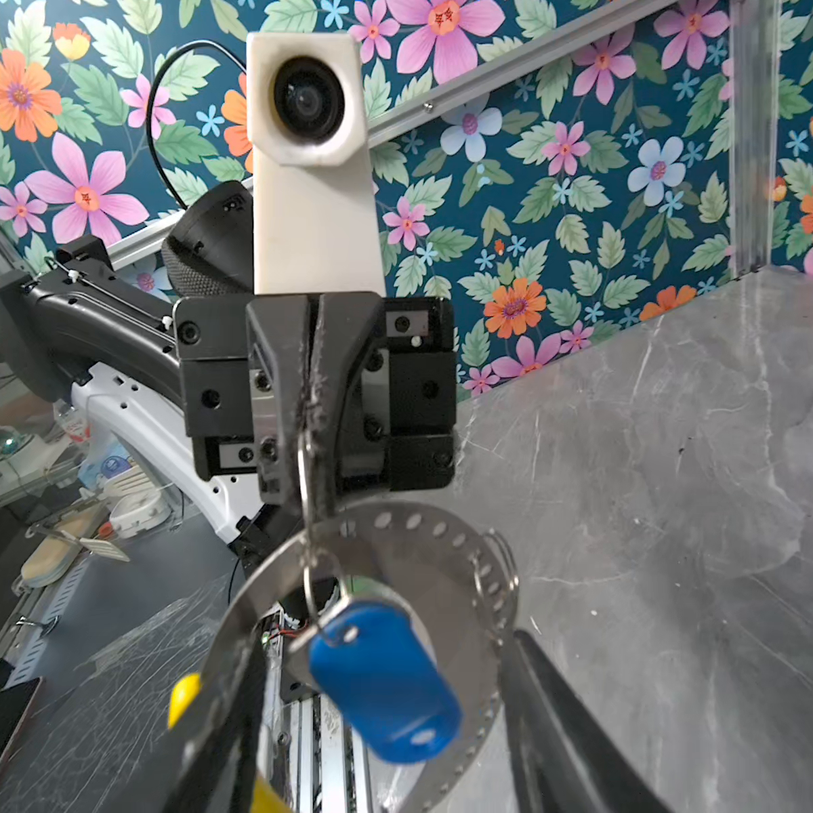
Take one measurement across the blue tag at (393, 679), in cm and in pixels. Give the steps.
Physical size ≈ 1.7 cm
Edge pixels: (345, 717), (427, 654)
Size in the image = √((427 − 345)² + (717 − 654)²) = 103 px
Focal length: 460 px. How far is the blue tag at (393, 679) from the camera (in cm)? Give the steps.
Depth = focal length × physical size ÷ size in the image = 460 × 1.7 ÷ 103 = 7.6 cm
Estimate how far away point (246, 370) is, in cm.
16.5
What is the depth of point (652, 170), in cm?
68.5
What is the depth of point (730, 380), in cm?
54.8
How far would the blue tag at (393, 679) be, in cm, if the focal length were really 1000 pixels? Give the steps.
Depth = focal length × physical size ÷ size in the image = 1000 × 1.7 ÷ 103 = 16.5 cm
